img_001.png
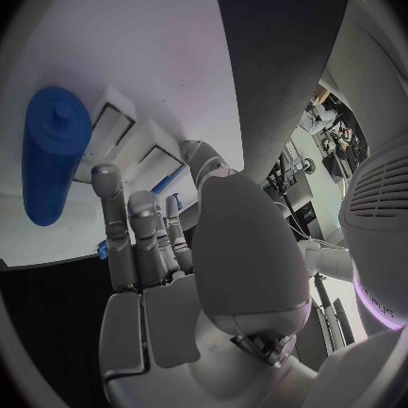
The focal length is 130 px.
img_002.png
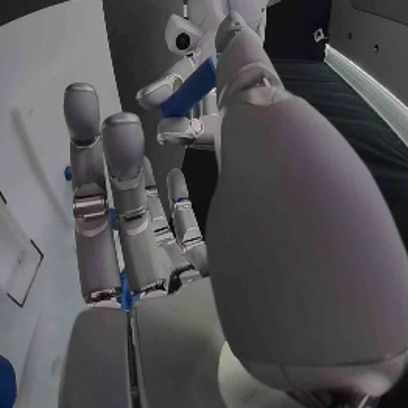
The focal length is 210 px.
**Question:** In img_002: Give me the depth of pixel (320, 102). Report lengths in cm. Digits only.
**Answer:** 153.3

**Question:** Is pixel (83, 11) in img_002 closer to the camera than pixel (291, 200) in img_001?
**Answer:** Yes.

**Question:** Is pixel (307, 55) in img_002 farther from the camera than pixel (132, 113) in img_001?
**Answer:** Yes.

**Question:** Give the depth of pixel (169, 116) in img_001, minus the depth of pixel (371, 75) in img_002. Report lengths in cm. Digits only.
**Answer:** -139.6

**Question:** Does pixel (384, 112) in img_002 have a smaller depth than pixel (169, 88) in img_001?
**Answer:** No.

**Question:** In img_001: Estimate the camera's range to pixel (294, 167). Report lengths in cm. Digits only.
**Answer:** 132.8

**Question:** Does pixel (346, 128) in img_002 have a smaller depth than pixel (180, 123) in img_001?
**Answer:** No.

